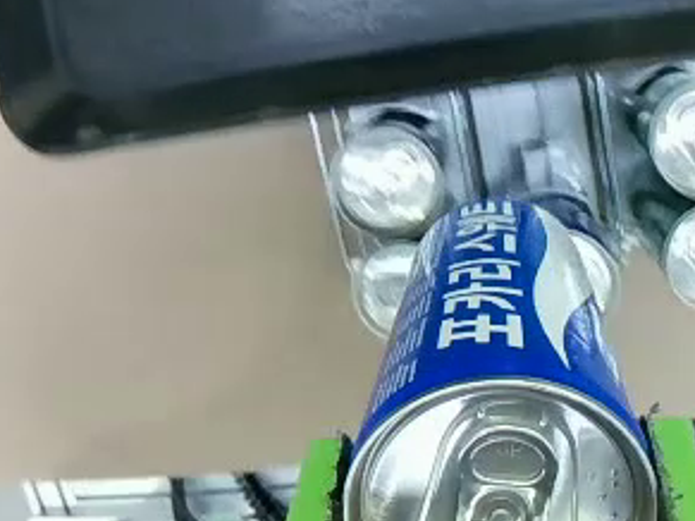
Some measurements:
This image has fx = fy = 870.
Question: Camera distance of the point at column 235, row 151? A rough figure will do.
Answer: 21 in

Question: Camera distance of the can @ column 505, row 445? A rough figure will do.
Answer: 5 in

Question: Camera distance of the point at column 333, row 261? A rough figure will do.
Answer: 22 in

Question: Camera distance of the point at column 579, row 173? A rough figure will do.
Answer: 19 in

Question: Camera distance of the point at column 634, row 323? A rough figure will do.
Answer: 21 in

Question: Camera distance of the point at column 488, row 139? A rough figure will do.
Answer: 20 in

